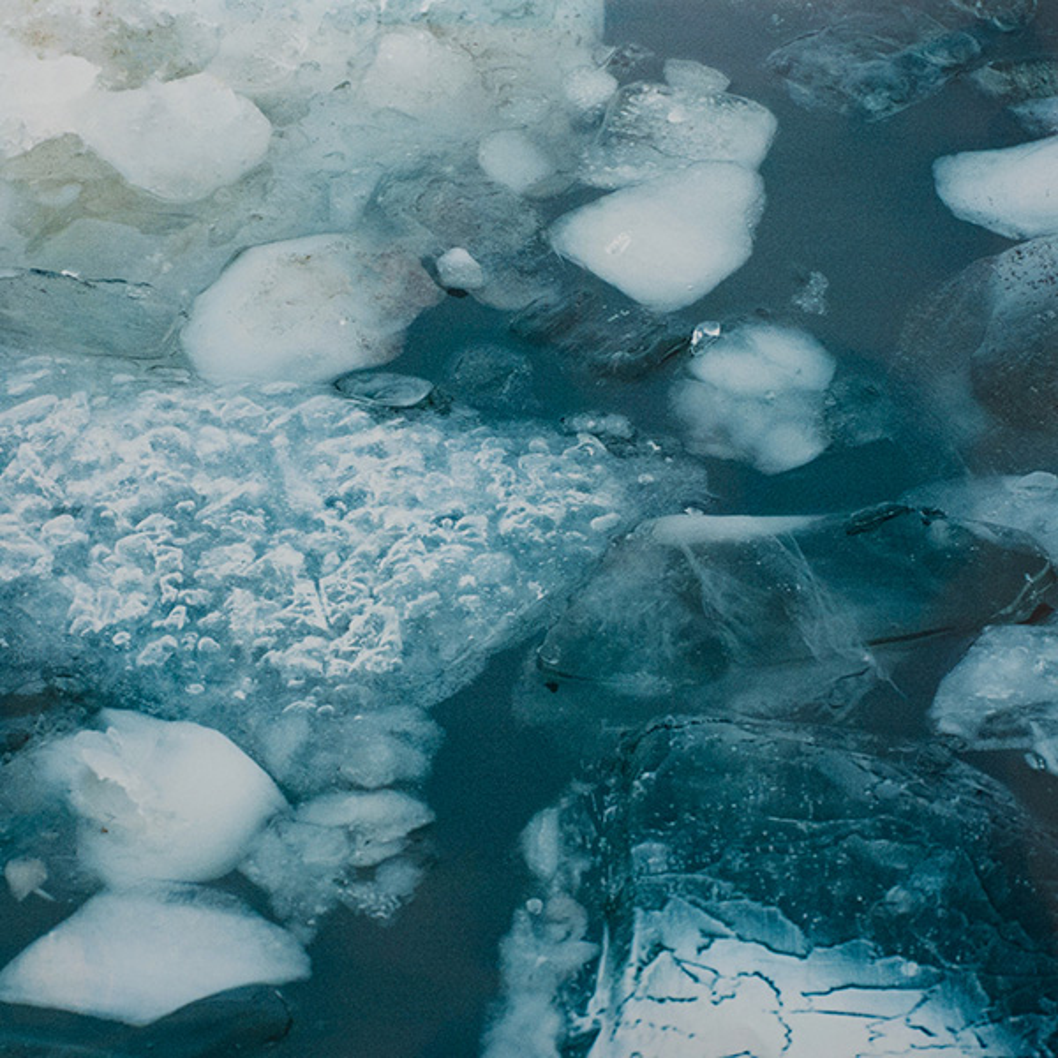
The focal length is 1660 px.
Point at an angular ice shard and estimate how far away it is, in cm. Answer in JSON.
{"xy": [785, 596], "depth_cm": 217.0}
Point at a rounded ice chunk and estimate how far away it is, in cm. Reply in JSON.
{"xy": [305, 311], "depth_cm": 248.9}
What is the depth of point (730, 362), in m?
2.42
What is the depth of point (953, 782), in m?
2.04
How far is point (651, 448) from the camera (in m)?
2.34
